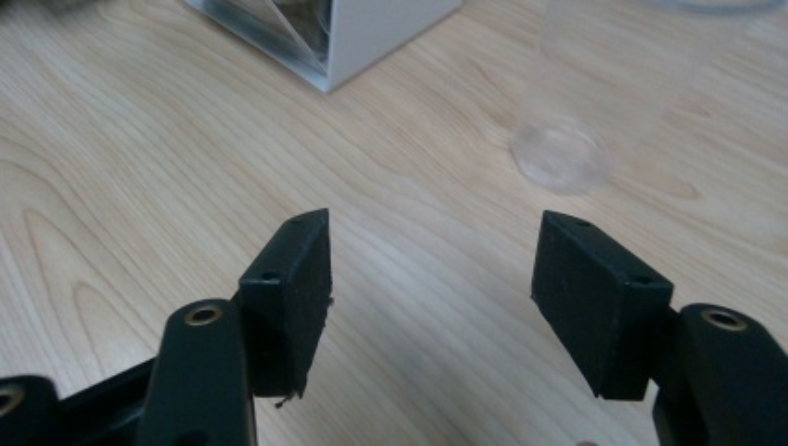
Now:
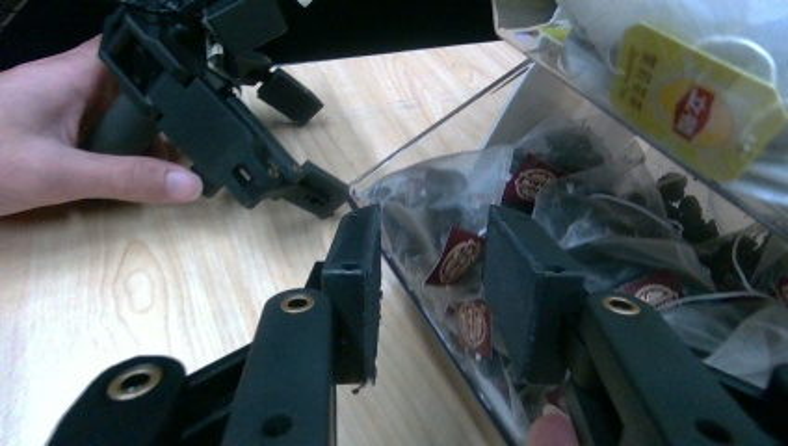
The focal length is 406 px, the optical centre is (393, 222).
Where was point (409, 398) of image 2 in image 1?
[182, 77]
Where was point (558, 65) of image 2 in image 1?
out of view
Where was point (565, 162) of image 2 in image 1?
out of view
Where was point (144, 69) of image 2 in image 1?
out of view
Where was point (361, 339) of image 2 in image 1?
on the gripper
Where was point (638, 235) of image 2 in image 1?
out of view
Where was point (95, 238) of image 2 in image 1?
out of view
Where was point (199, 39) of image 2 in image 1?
out of view
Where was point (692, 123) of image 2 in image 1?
out of view
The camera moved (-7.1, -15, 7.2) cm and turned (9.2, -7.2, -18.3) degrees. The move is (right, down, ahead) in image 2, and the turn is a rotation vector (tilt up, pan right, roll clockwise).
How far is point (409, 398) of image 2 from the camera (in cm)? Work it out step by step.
Same point in image 1: (182, 77)
Lens distortion: small
Corrected for the turn = (182, 77) rotated by (-9.2, 7.2, 18.3) degrees = (291, 106)
Disparity in y = 106 - 398 = -292 px
Pixels from centre = 106 - 222 = -116 px
Depth = (focal length * move down - pixels from centre * move ahead) / disparity = (406 * (-15) - (-116) * 7.2) / (-292) = (-6090 - (-835.2)) / (-292) = -5254.8 / (-292) = 18.0 cm
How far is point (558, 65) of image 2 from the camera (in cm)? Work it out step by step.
Same point in image 1: out of view, so can't triangulate
Depth by eye ~ 11.2 cm
